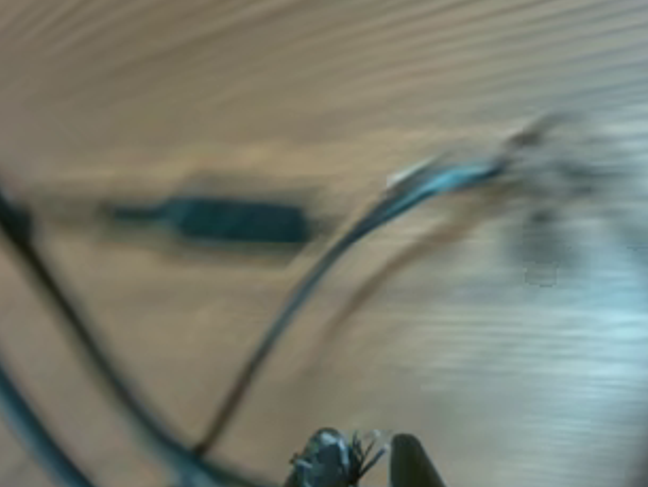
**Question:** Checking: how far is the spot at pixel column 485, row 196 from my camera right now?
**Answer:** About 30.3 centimeters.

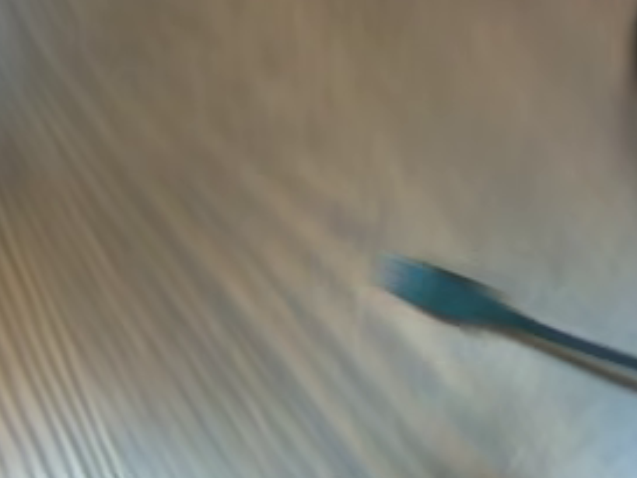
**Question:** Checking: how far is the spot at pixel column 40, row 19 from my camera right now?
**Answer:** About 32.4 centimeters.

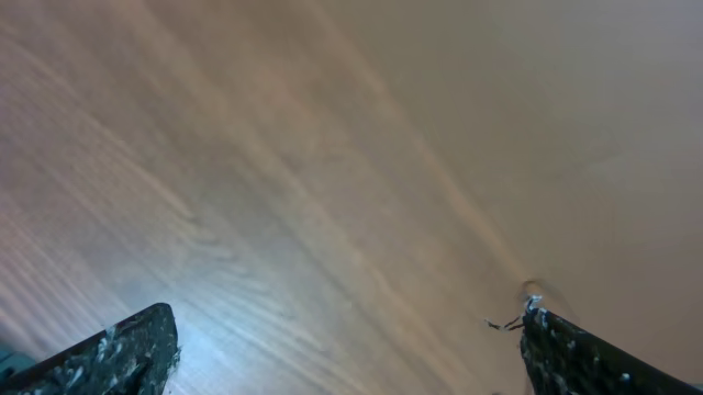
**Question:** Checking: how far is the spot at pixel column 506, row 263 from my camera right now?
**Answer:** About 87.5 centimeters.

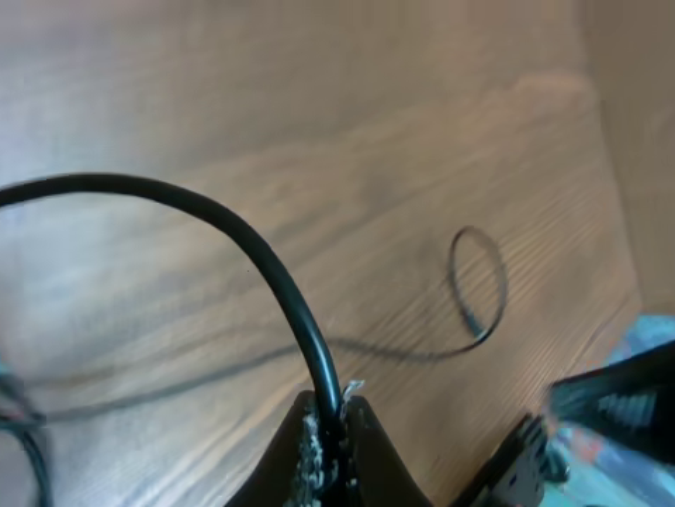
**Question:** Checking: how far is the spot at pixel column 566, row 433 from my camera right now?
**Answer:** About 54.8 centimeters.

